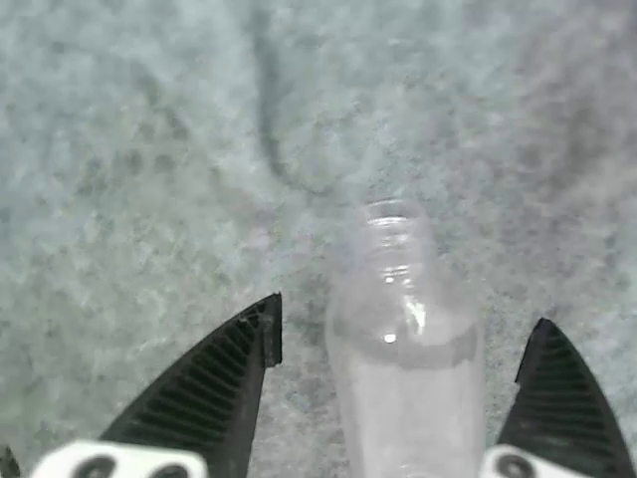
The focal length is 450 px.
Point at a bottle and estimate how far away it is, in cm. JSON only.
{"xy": [403, 333], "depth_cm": 13.7}
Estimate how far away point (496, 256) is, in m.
0.14
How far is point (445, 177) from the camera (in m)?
0.13
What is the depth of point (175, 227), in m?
0.13
